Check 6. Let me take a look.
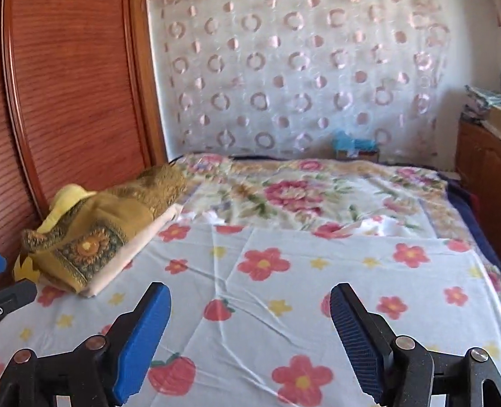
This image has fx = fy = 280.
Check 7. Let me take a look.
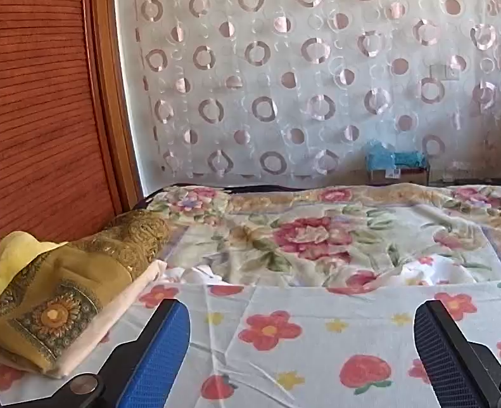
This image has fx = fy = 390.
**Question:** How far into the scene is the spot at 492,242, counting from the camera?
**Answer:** Around 95.3 cm.

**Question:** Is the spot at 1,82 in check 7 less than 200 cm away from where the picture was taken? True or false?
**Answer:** True.

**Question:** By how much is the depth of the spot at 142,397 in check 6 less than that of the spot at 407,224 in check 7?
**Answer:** 95.2 cm.

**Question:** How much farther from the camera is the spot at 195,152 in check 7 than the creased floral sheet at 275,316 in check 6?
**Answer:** 204.3 cm.

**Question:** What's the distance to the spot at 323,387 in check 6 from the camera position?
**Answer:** Around 19.9 cm.

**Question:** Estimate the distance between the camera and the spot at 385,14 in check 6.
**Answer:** Around 141.6 cm.

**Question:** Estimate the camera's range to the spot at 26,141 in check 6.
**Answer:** Around 68.5 cm.

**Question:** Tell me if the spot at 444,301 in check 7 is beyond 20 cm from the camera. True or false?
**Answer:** True.

